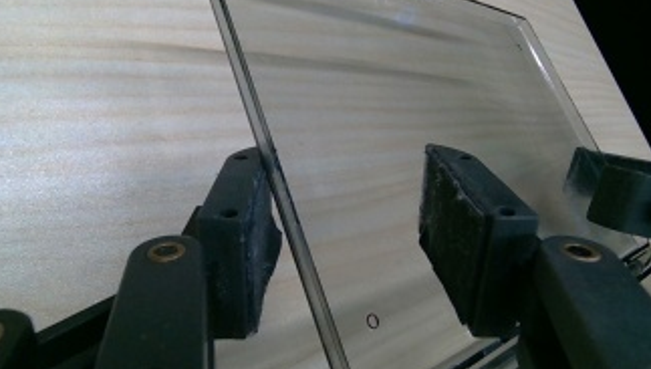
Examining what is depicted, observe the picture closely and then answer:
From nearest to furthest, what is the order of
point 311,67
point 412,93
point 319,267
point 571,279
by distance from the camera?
point 571,279 → point 319,267 → point 311,67 → point 412,93

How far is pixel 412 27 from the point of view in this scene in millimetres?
230

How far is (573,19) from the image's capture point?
437mm

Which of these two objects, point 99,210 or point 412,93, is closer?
point 99,210

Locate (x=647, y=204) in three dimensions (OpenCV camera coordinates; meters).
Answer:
(0.119, 0.008, 0.162)

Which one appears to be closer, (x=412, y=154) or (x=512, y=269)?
(x=512, y=269)

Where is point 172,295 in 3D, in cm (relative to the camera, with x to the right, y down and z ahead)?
(-2.2, 1.6, 6.2)

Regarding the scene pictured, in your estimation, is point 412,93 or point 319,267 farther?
point 412,93

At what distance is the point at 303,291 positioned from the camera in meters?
0.128

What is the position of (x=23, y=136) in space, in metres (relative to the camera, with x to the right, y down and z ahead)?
(-0.071, -0.011, 0.101)

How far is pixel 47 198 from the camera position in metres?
0.099

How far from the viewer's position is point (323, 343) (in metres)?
0.125

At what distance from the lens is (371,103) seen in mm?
185

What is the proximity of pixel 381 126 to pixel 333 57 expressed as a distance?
0.114 feet

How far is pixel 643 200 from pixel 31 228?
0.194 metres

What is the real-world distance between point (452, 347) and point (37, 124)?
146mm

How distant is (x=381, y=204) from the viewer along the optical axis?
0.164m

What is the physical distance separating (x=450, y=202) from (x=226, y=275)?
0.150 ft

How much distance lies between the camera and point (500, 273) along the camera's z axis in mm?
76

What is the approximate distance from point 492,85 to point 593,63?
0.227 meters

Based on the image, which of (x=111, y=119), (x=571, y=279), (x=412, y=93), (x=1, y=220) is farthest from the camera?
(x=412, y=93)

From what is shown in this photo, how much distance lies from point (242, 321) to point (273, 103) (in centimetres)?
9.0

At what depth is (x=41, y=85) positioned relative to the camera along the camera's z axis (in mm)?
108
